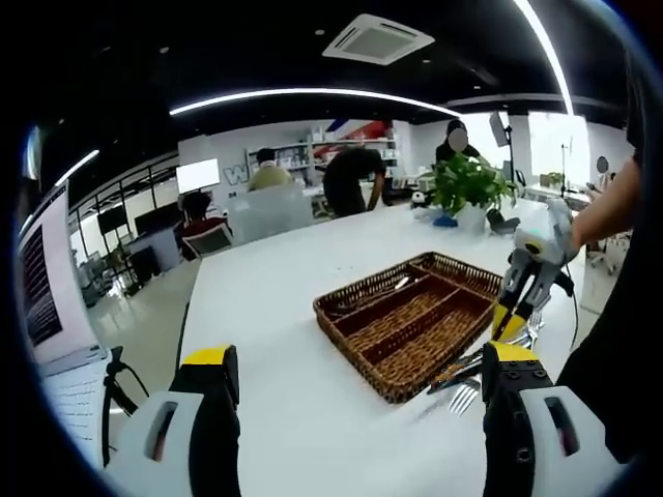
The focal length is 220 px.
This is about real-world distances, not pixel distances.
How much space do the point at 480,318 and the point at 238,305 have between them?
1.746ft

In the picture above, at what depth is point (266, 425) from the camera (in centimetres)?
20.8

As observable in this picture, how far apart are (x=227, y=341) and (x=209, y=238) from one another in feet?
5.34

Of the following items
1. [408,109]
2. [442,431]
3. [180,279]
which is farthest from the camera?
[408,109]

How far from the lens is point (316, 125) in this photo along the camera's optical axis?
4.83m

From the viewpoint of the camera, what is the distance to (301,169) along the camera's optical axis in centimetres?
507.3

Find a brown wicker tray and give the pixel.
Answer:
[409, 316]

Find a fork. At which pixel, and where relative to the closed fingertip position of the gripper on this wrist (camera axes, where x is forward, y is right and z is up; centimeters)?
(463, 395), offset (10.1, 15.6, -14.1)

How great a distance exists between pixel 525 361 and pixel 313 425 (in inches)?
10.09

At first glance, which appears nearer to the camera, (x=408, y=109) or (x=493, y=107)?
(x=493, y=107)

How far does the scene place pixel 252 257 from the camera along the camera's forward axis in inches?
32.89

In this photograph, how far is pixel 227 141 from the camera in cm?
411.5

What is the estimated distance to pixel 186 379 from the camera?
0.201ft

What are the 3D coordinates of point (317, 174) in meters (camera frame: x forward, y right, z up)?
(5.210, -0.854, 2.030)

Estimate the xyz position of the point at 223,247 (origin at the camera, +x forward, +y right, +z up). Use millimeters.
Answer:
(1712, -1143, 64)

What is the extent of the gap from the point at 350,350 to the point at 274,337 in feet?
0.58

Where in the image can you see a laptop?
(47, 300)

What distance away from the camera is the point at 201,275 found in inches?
27.57

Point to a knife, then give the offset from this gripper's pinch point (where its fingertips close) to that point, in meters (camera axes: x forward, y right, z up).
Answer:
(456, 370), offset (0.144, 0.160, -0.122)

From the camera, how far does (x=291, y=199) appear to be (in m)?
1.19

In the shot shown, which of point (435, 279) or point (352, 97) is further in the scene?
point (352, 97)

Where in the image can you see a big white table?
(311,300)

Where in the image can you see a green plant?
[463,182]
